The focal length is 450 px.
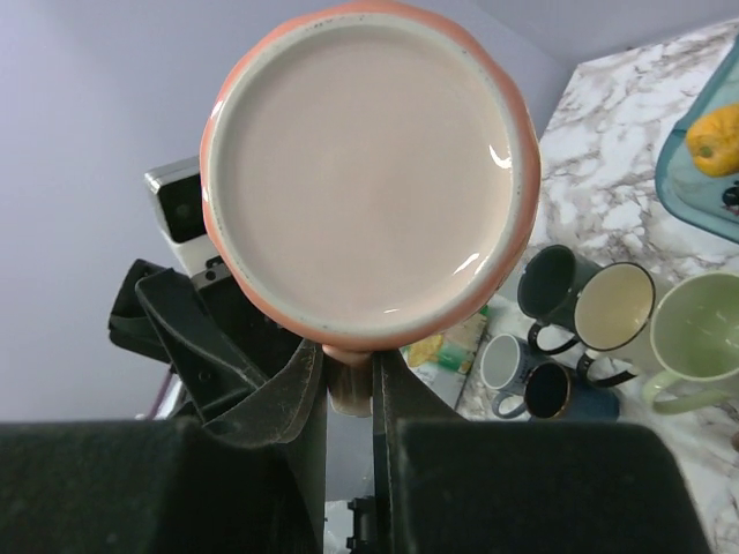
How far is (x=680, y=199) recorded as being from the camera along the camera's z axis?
40.5 cm

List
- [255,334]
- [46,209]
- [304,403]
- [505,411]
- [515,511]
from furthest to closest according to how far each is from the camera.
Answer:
[46,209], [505,411], [255,334], [304,403], [515,511]

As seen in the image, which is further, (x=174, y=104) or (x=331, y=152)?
(x=174, y=104)

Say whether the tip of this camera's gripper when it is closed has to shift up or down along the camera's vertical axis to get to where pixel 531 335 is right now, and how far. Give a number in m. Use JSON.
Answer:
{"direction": "down", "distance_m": 0.045}

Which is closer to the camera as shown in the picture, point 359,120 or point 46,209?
point 359,120

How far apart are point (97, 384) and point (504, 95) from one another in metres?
0.83

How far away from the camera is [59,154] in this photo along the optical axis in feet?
2.14

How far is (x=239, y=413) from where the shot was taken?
0.264 feet

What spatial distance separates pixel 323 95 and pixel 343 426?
87.5 cm

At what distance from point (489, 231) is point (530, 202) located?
11 mm

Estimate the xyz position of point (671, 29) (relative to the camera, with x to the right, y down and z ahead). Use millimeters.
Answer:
(397, -332, 595)

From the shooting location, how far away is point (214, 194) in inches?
4.03

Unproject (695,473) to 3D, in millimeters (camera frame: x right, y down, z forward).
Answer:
(278, 167, 385)

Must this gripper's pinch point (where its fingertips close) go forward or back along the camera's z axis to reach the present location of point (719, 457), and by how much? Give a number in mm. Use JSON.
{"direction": "forward", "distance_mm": 225}

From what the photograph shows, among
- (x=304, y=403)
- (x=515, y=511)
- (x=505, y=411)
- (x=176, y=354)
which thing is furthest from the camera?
(x=505, y=411)

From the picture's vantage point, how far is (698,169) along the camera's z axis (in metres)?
0.42

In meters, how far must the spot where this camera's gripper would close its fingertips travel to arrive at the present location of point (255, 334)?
0.14

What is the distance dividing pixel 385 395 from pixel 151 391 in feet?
2.60

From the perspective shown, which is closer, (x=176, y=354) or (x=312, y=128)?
(x=312, y=128)

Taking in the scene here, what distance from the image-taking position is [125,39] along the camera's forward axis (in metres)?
0.64

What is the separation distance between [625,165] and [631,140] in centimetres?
3.9

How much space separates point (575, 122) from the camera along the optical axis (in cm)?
72.3

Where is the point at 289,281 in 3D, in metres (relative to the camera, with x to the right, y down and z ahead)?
(-0.019, 0.000, 0.104)

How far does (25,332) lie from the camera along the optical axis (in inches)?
27.48

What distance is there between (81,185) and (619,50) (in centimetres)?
84.3

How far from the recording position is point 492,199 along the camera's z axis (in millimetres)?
100

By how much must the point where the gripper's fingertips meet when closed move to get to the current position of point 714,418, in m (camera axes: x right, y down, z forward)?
(0.303, 0.101, 0.240)
